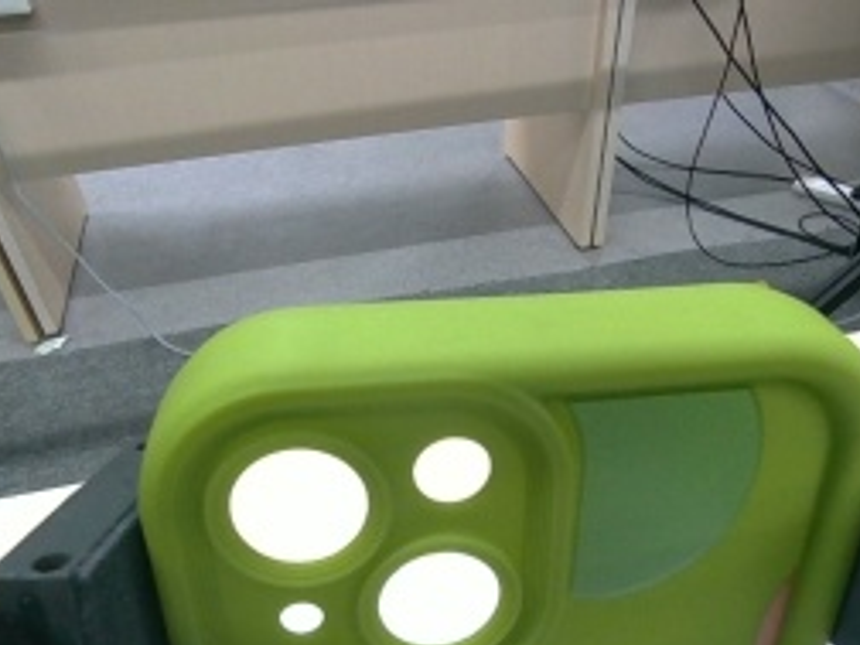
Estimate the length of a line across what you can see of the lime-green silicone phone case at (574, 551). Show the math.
True size ≈ 7.3 cm
Edges: (151, 551), (854, 551)
Size in the image = 854 - 151 = 703 px
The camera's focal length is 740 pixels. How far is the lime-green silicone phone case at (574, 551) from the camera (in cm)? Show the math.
Distance from the camera = focal length · true size / size in the image = 740 · 7.3 / 703 = 7.7 cm
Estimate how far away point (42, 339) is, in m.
1.511
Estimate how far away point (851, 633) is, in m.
0.084
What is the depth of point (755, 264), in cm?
162.5
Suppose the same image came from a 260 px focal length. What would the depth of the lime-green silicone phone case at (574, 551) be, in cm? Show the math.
Distance from the camera = focal length · true size / size in the image = 260 · 7.3 / 703 = 2.7 cm
